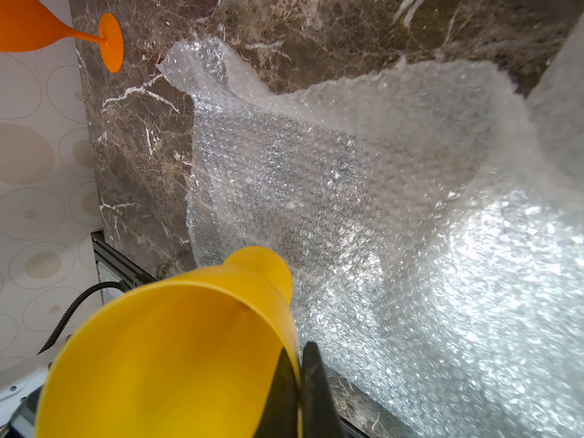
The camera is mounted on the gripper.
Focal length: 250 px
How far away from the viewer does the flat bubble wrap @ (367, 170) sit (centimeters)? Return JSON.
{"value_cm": 20.8}
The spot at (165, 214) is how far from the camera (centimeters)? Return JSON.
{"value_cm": 40.7}
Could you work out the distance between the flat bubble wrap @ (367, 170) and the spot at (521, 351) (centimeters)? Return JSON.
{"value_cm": 16.6}
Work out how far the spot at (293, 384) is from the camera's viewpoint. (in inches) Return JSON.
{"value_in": 2.9}
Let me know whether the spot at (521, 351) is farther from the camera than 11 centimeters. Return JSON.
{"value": true}
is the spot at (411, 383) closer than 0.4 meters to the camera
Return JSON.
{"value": true}
